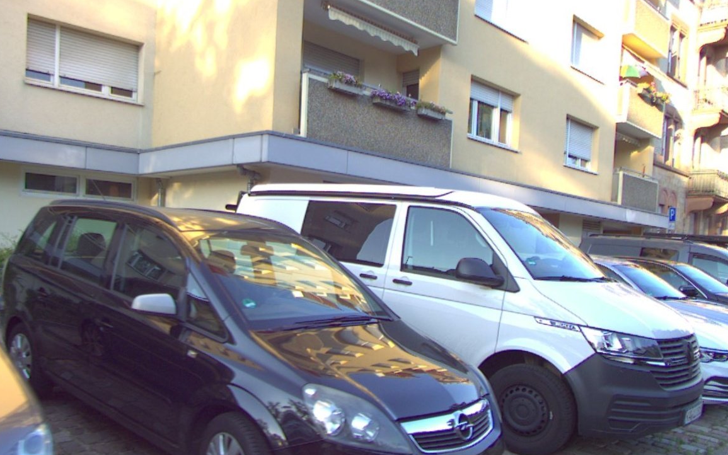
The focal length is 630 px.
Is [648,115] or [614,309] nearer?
[614,309]

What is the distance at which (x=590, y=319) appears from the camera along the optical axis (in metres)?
4.75

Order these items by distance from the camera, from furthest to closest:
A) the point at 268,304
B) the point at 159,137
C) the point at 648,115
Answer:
the point at 648,115 > the point at 159,137 > the point at 268,304

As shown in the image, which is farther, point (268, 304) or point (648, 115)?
point (648, 115)

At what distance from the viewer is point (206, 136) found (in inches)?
465

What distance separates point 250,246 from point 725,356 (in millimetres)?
5063

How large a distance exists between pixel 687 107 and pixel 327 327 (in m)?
27.9

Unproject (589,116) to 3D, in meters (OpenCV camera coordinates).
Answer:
(6.60, -3.16, 20.31)

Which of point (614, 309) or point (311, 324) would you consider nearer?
point (311, 324)

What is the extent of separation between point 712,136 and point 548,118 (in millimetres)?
16011

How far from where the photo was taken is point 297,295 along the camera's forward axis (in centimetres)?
423

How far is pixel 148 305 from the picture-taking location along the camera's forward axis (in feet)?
11.1

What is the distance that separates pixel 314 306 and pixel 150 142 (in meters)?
10.5

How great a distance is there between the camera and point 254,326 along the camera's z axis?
130 inches

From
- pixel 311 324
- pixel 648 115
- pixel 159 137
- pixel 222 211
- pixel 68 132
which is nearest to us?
pixel 311 324

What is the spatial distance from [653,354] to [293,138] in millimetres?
6549

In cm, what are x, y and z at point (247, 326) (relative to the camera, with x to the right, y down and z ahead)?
(-61, 50, 318)

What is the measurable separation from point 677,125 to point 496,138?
44.7ft

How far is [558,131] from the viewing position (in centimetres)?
1871

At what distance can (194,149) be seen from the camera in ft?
35.8

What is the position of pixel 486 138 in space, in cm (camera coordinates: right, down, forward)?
(282, -203, 1580)

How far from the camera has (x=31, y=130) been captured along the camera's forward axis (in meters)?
11.2

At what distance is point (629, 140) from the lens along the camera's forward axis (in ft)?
82.5
